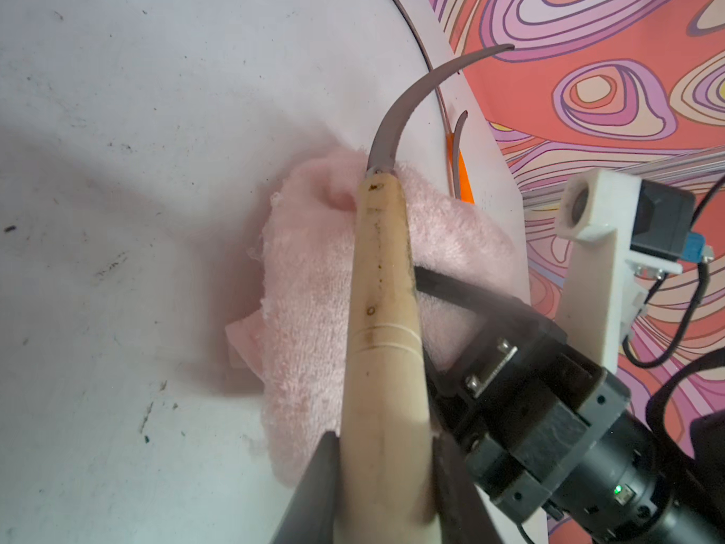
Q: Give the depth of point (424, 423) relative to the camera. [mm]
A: 87
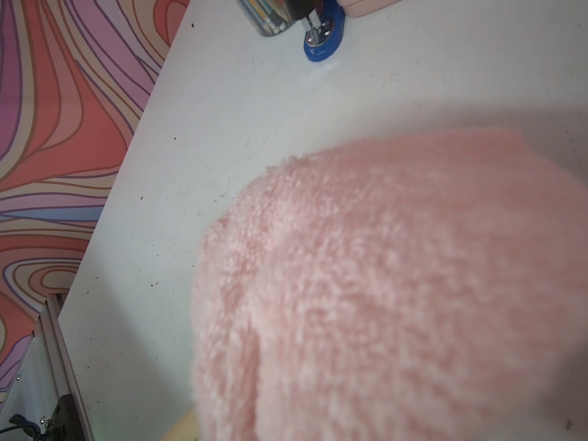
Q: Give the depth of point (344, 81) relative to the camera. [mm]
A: 206
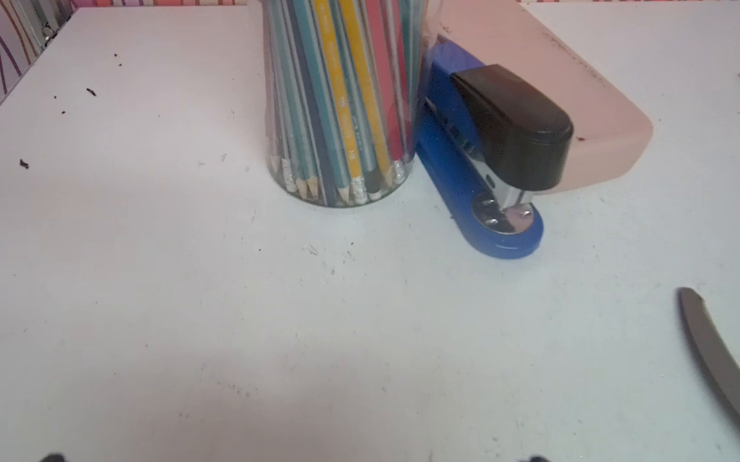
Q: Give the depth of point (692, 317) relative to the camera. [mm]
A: 214
